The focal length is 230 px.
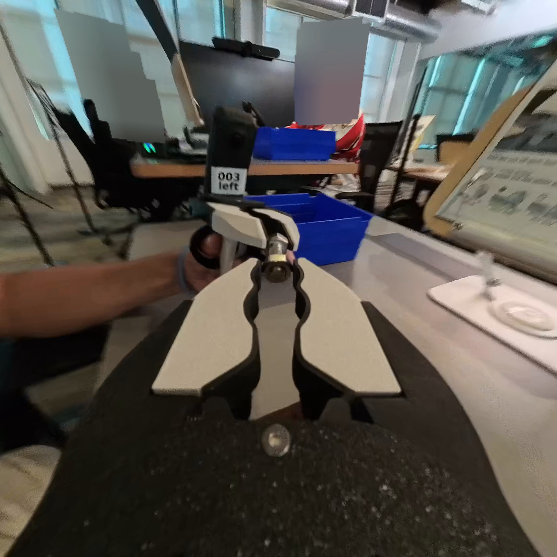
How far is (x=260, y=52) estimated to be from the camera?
10.132 ft

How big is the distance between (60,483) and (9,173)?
17.363 ft

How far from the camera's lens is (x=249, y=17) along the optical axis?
3.64m

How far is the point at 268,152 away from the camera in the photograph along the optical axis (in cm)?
86.9

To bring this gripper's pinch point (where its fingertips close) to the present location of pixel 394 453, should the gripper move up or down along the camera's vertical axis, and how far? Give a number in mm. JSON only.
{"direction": "down", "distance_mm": 45}

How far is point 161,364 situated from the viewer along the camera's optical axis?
0.07 meters

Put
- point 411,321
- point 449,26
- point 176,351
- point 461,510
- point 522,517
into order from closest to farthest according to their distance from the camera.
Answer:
point 461,510 → point 176,351 → point 522,517 → point 411,321 → point 449,26

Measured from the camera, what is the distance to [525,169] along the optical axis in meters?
0.30

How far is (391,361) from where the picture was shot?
71 mm

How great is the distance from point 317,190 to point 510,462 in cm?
139.0

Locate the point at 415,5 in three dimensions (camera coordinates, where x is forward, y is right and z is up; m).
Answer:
(4.313, 2.530, 5.041)

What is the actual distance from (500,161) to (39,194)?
5.34m

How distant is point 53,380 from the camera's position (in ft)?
3.44

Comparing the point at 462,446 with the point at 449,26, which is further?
the point at 449,26

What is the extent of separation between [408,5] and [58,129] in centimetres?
636.5

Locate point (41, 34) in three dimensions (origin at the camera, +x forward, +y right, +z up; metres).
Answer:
(3.215, -3.259, 3.351)

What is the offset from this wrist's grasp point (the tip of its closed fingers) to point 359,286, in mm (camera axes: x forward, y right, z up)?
(289, 149, -24)

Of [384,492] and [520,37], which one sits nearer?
[384,492]

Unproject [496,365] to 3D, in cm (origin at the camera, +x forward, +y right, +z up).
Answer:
(29.1, 27.2, -10.8)

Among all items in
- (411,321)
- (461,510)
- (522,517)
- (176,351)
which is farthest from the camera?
(411,321)

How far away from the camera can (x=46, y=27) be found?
3.21m

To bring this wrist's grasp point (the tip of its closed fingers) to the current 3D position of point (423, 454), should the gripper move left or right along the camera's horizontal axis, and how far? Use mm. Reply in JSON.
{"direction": "right", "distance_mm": 30}

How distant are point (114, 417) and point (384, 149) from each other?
1787 millimetres

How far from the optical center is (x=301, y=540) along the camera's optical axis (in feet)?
0.12

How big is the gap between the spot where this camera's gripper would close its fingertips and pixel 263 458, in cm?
10.7

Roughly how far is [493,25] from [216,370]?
6.53 m

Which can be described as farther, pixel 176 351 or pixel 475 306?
pixel 475 306
